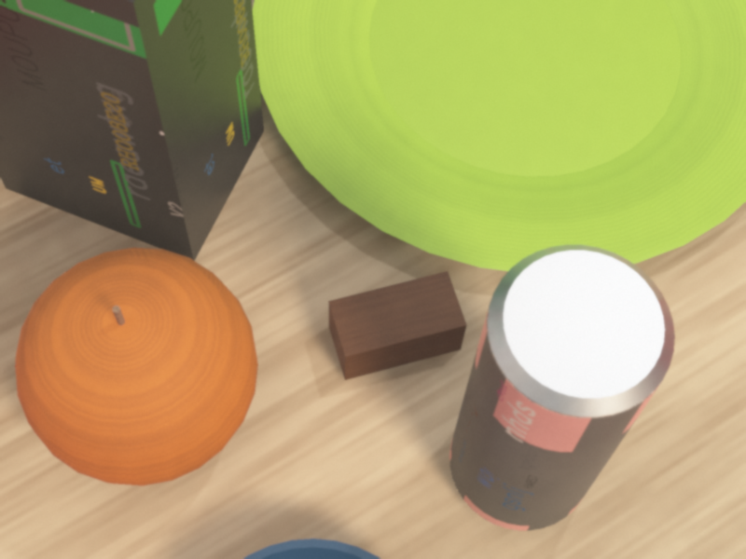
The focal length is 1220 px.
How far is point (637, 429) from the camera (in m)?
0.468
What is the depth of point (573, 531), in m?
0.450
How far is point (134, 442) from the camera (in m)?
0.397
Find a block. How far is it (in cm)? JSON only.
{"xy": [396, 325], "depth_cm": 45.7}
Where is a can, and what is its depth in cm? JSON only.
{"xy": [557, 382], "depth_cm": 33.1}
